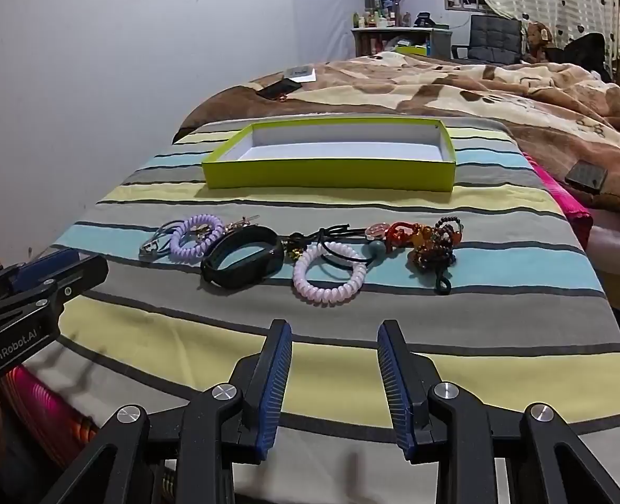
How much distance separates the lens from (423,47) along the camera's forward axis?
2041mm

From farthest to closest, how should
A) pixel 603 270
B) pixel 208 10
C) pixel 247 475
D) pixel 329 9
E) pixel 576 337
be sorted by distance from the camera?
pixel 329 9, pixel 208 10, pixel 603 270, pixel 576 337, pixel 247 475

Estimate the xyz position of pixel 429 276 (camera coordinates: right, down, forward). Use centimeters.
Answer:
(8.2, 1.7, 21.4)

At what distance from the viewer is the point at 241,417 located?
0.244 feet

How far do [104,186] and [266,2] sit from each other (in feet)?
4.836

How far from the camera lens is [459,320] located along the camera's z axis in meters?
0.178

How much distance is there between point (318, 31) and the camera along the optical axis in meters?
2.036

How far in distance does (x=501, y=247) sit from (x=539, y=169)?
355 mm

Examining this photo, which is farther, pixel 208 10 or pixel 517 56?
pixel 517 56

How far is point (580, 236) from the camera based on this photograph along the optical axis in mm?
392

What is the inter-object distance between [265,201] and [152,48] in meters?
1.560

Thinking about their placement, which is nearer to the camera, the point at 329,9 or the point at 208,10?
the point at 208,10

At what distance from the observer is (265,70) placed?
1853mm

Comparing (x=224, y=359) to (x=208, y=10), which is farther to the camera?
(x=208, y=10)

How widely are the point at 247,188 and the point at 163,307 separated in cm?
17.9

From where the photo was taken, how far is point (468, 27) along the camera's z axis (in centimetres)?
197.0

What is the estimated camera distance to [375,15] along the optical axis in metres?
2.200

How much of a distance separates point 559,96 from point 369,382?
1175 millimetres

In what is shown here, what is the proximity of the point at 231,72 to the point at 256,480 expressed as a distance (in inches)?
78.67

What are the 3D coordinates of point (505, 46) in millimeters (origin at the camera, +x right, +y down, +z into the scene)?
(1443, -1559, 1744)

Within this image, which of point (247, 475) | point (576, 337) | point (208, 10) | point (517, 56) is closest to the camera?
point (247, 475)

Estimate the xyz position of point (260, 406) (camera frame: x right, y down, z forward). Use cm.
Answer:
(-1.3, 4.0, 7.6)

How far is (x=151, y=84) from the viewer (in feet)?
4.438
